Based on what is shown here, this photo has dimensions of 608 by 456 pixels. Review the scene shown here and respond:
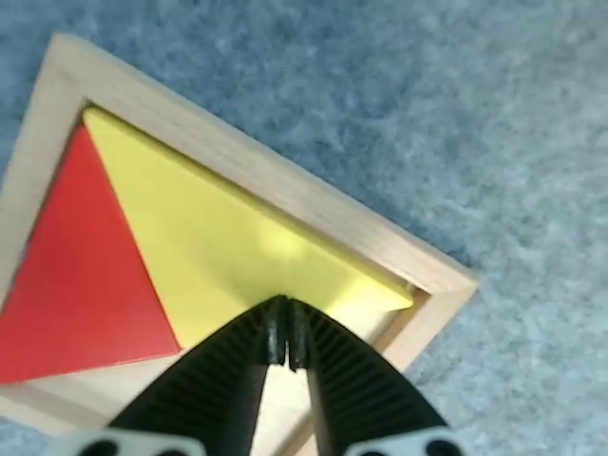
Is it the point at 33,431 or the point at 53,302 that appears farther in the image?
the point at 33,431

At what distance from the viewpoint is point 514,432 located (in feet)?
0.472

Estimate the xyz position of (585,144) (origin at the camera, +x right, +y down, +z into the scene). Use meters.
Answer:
(0.064, -0.020, 0.103)

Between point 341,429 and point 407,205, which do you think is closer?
point 341,429

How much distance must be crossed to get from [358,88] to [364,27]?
0.042ft

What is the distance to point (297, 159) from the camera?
10.5 cm

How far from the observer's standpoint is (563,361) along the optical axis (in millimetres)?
130

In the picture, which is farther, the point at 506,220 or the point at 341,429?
the point at 506,220

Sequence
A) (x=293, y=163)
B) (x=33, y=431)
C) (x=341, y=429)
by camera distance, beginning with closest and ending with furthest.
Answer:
(x=341, y=429), (x=293, y=163), (x=33, y=431)

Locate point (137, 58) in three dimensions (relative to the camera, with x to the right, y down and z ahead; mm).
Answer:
(-40, -38, 97)

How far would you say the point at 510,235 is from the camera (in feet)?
0.371

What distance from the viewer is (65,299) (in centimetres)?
11.7

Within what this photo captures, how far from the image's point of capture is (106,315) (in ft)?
0.390

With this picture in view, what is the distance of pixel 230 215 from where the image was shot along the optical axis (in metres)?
0.105

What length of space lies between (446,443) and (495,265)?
0.188 ft

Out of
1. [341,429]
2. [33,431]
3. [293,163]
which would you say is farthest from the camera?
[33,431]

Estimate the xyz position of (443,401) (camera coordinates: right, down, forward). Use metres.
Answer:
(0.041, 0.056, 0.139)

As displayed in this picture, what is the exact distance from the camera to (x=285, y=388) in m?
0.136

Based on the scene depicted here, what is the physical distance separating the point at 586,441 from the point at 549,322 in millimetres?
55

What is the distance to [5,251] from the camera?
0.361ft

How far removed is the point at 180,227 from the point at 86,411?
8.2cm

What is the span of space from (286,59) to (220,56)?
0.015 m

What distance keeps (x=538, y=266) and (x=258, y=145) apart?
0.266 feet
